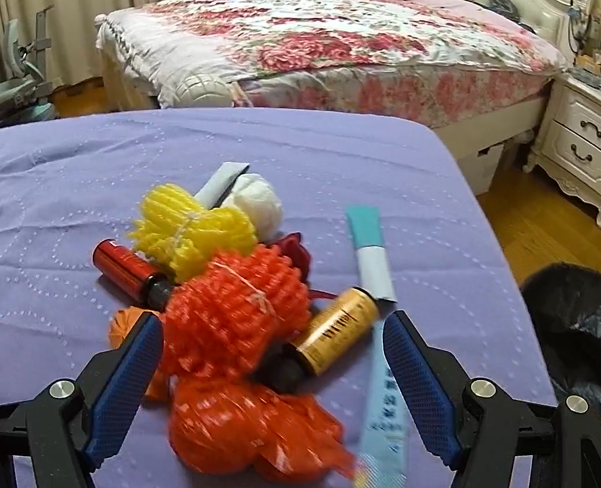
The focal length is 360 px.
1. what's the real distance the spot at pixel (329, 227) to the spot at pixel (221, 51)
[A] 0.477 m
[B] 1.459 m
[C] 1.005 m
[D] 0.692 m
A
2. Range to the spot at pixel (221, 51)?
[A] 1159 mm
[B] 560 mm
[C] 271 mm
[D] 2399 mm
B
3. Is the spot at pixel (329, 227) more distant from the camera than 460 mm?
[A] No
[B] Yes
A
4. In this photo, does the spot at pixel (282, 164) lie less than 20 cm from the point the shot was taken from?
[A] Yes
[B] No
B
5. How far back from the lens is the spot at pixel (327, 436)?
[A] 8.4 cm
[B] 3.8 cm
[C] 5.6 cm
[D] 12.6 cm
D
